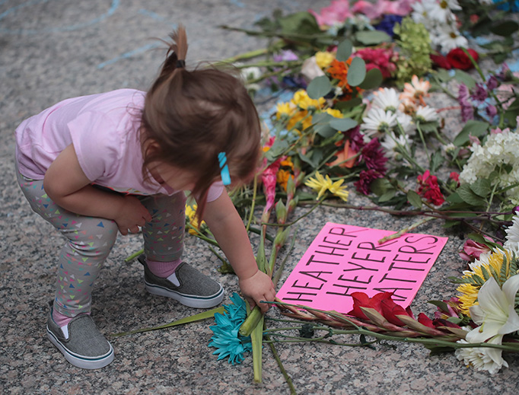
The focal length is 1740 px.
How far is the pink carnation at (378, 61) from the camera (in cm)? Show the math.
Endpoints: (354, 54), (394, 54)
True span ~ 9.7 cm
Span in pixels = 394 - 354 = 40 px
Depth = focal length * true span / span in pixels = 1740 * 9.7 / 40 = 421.9 cm
